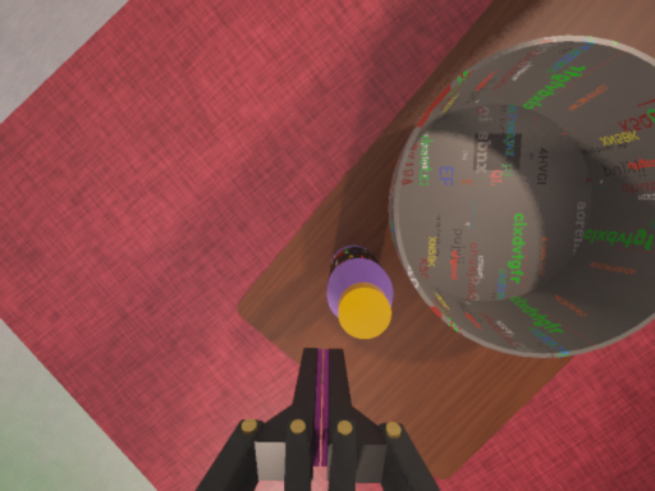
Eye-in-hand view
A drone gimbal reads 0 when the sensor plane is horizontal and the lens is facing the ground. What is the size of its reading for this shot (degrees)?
7
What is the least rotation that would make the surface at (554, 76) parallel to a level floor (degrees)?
83
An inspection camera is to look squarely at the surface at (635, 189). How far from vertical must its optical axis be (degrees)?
82
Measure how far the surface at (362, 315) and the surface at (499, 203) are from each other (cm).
20
